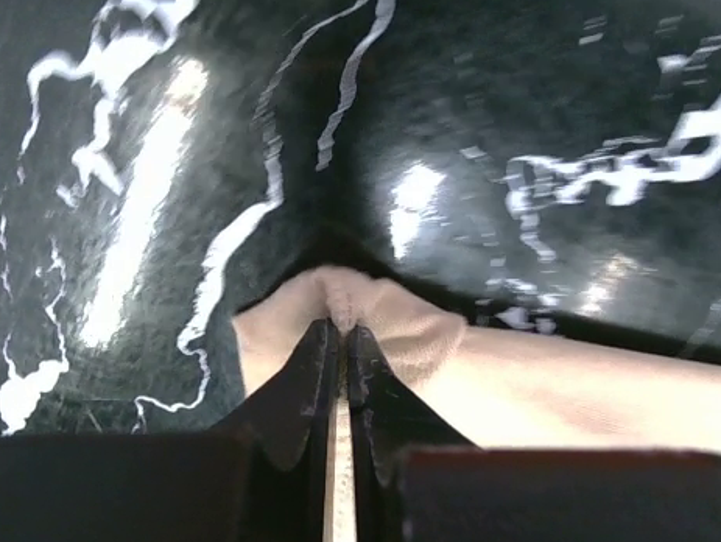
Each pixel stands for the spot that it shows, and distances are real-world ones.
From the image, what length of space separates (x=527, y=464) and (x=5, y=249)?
15.2cm

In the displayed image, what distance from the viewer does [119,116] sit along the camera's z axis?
13.9 cm

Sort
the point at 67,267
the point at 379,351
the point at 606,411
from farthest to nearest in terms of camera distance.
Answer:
the point at 606,411 > the point at 67,267 > the point at 379,351

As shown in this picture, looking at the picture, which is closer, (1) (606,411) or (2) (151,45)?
(2) (151,45)

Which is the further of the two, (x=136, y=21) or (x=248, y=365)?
(x=248, y=365)

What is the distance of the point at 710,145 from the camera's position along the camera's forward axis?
0.507ft

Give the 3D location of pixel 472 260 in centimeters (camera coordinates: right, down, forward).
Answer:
(3.0, -0.3, 16.1)

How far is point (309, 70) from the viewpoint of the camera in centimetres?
13.9

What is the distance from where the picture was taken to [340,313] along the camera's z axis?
0.525 ft

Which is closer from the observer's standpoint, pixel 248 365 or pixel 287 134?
pixel 287 134

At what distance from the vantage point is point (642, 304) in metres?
0.171

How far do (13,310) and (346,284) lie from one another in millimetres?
88

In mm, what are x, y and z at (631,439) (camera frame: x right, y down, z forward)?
(83, 52, 186)

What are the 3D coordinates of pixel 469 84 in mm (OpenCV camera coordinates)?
(26, -44, 143)

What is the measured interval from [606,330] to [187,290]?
0.384 ft

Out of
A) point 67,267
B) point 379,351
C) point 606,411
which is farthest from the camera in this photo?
point 606,411

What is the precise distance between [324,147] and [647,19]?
81mm

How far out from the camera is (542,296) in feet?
0.550

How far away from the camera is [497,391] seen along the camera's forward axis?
6.76 inches

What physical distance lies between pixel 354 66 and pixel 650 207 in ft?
0.282

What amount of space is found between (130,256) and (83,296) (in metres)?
0.018

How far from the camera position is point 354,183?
15.0cm

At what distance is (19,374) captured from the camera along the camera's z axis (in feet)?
0.539
